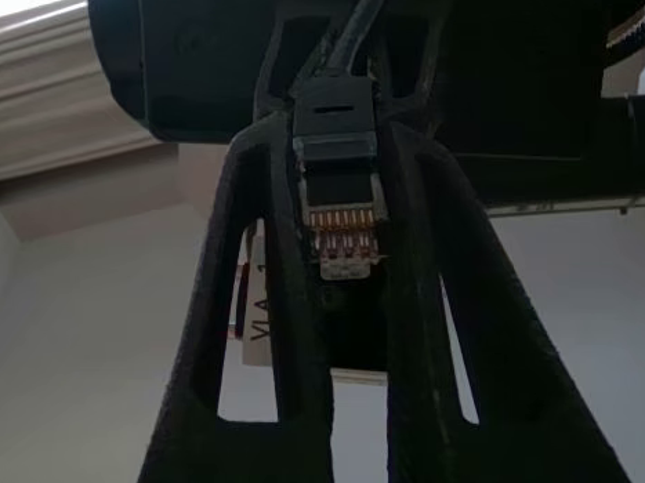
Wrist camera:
closer one (point column 72, row 478, point column 73, row 297) - Point column 72, row 478.
point column 486, row 36 distance from lens - 0.2 m.
distance camera to point column 58, row 134 - 3.2 m.
point column 66, row 44 depth from viewpoint - 3.0 m.
point column 26, row 268 camera range - 3.4 m.
point column 54, row 48 distance from lens - 3.0 m.
